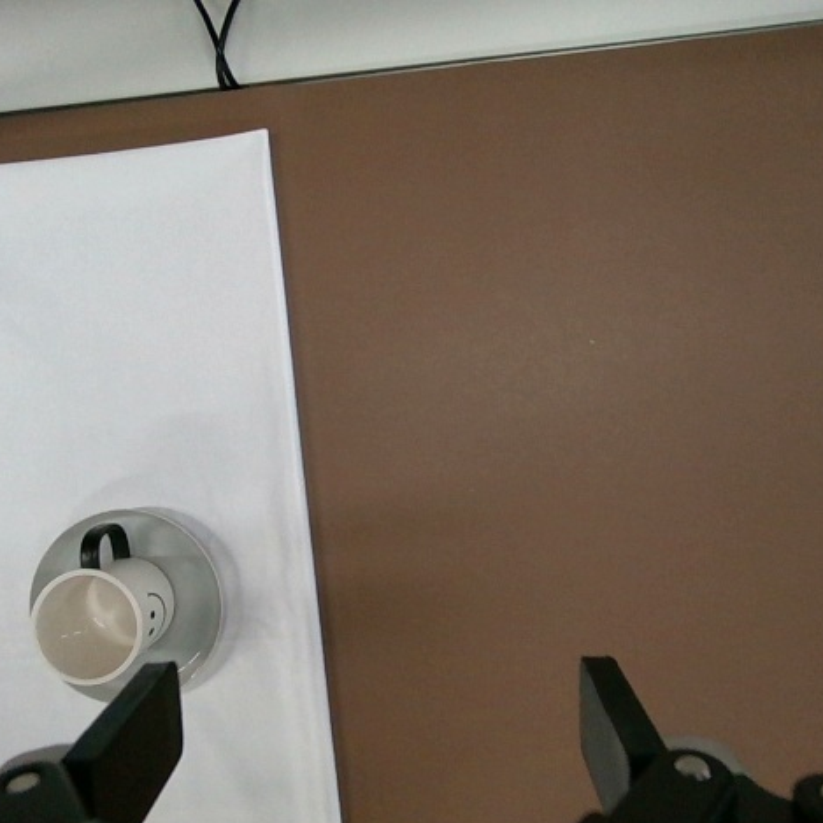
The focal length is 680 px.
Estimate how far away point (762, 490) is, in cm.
63.4
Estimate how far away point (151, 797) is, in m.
0.131
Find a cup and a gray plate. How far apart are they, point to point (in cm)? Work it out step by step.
Cup: at (99, 615), depth ~ 61.7 cm
Gray plate: at (158, 539), depth ~ 64.3 cm
Difference across the image ~ 7.9 cm
Depth difference = 64.3 - 61.7 = 2.6 cm
Total distance = sqrt(difference across the image**2 + depth difference**2) = sqrt(7.9**2 + 2.6**2) = 8.3 cm
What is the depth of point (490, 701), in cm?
64.2
